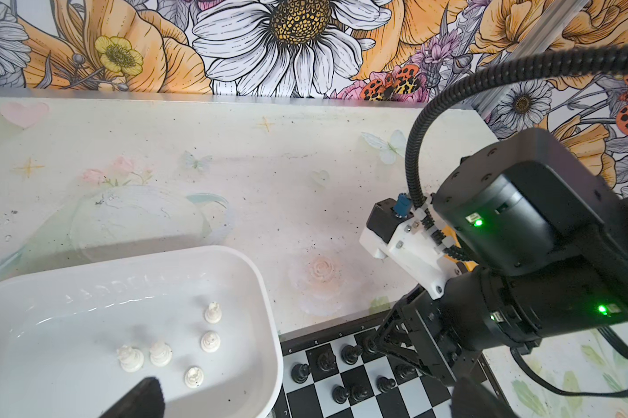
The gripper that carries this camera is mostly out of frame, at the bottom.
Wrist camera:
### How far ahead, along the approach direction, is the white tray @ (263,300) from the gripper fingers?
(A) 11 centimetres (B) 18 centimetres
(B)

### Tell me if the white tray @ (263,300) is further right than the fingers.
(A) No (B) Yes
(A)

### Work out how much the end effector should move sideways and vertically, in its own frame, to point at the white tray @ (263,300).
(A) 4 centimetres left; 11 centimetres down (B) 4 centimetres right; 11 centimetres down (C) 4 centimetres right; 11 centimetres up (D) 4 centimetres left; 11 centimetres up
(A)

